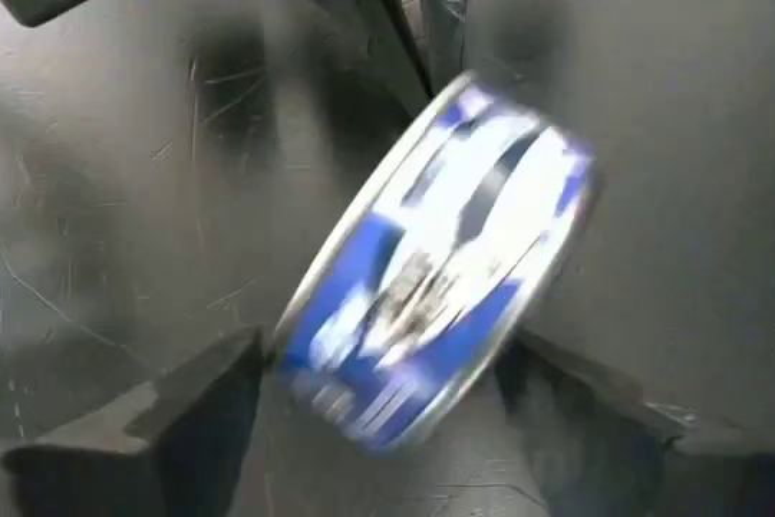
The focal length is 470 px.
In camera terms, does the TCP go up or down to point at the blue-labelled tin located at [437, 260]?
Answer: Move the hand up.
